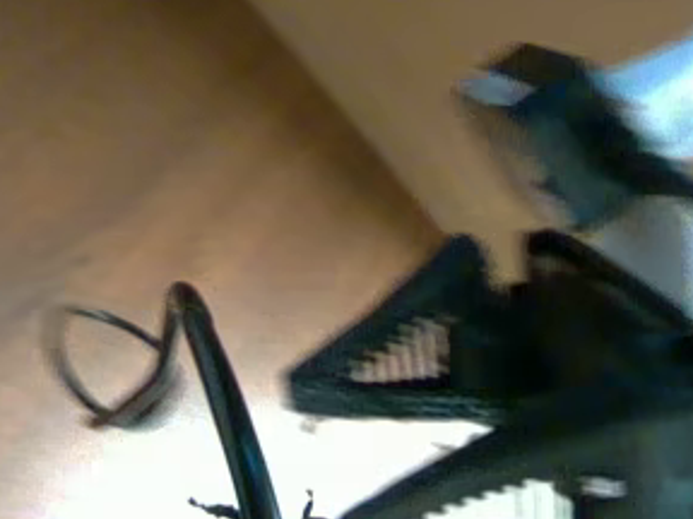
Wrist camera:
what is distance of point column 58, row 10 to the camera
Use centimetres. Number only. 62.5
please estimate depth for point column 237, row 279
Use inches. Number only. 25.8
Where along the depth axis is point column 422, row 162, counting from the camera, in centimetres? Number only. 85.5
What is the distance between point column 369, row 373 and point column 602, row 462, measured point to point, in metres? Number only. 0.092
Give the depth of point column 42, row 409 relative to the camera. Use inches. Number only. 19.4
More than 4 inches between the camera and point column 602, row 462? yep
